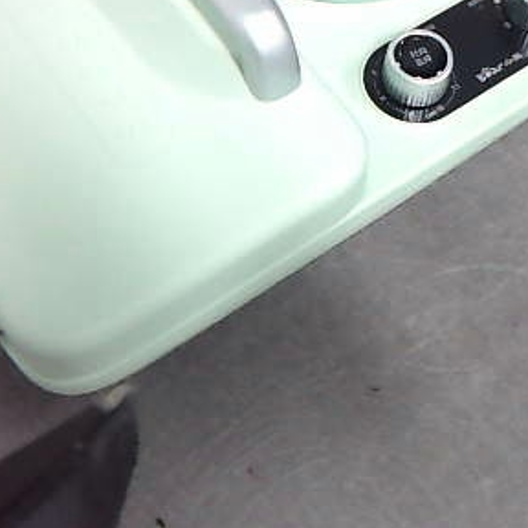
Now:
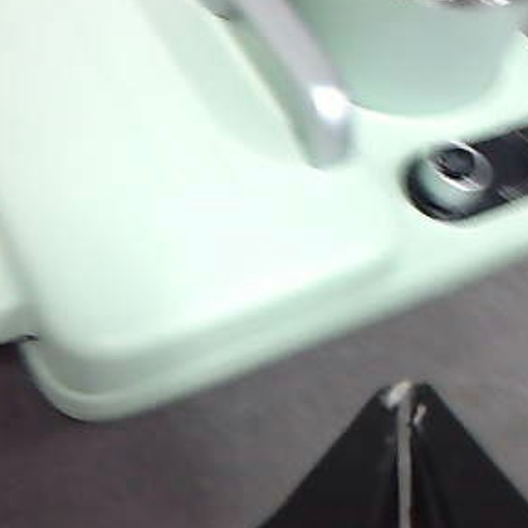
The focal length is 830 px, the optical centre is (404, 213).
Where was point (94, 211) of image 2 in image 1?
[34, 194]
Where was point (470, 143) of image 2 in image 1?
[434, 25]
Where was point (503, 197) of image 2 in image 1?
[474, 77]
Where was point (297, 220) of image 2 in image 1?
[249, 163]
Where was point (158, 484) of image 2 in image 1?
[168, 428]
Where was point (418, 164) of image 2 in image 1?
[378, 64]
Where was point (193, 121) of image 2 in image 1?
[120, 67]
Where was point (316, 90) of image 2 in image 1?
[248, 19]
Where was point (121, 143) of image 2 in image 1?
[48, 109]
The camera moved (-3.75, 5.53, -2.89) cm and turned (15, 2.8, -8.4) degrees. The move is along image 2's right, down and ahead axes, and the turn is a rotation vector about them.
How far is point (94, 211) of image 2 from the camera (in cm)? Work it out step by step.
Match in image 1: (34, 194)
Lens distortion: small
With the camera's turn undone = (34, 194) rotated by (-15, -2.8, 8.4) degrees = (-33, 356)
Parallax in y = 356 - 211 = 145 px
Pixels from centre = 356 - 213 = 143 px
Depth = (focal length * move down - pixels from centre * move ahead) / parallax = (830 * 5.53 - 143 * (-2.89)) / 145 = (4589.9 - (-413.27)) / 145 = 5003.17 / 145 = 34.5 cm
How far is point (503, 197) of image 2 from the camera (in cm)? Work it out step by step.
Match in image 1: (474, 77)
Lens distortion: small
With the camera's turn undone = (474, 77) rotated by (-15, -2.8, 8.4) degrees = (436, 304)
Parallax in y = 304 - 197 = 107 px
Pixels from centre = 304 - 213 = 91 px
Depth = (focal length * move down - pixels from centre * move ahead) / parallax = (830 * 5.53 - 91 * (-2.89)) / 107 = (4589.9 - (-262.99)) / 107 = 4852.89 / 107 = 45.4 cm
